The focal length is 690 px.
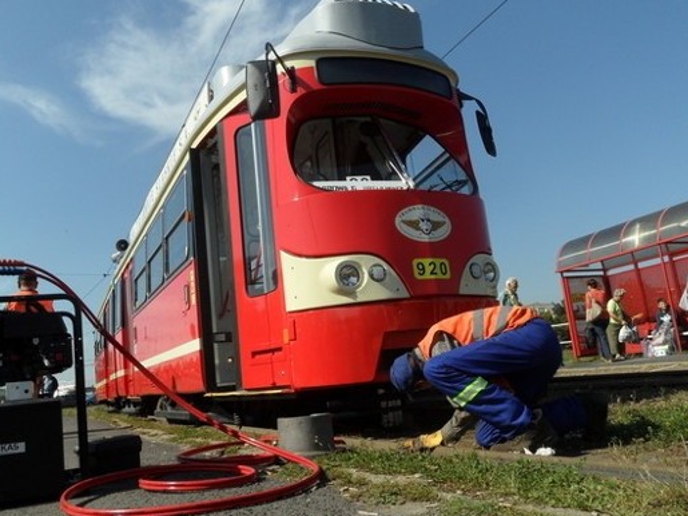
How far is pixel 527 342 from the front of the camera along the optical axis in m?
4.40

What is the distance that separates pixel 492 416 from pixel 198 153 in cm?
447

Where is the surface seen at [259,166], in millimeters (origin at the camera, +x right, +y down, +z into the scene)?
(-744, -808, 6088)

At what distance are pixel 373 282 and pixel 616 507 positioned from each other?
2834 millimetres

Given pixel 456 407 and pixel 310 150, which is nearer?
pixel 456 407

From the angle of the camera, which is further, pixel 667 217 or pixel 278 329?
pixel 667 217

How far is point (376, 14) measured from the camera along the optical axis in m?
6.36

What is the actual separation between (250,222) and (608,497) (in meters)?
4.09

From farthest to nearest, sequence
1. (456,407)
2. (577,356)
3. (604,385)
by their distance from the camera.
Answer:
(577,356), (604,385), (456,407)

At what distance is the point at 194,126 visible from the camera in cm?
743

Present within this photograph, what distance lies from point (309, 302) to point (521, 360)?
5.89 feet

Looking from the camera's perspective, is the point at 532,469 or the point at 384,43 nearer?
the point at 532,469

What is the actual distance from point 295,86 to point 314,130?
1.45ft

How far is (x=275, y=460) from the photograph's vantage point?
486 centimetres

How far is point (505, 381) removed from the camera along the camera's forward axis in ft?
15.0

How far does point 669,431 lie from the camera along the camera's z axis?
14.7 feet

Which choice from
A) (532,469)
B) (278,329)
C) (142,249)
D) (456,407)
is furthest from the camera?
(142,249)

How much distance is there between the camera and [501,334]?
4445mm

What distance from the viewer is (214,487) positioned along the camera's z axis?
4001 mm

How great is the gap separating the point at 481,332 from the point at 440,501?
144 centimetres

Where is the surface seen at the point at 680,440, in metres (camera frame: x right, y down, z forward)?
(2.11, 1.14, 4.30)

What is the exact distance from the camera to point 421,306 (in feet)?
18.1

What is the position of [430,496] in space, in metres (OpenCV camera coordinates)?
(0.44, 1.20, 3.43)
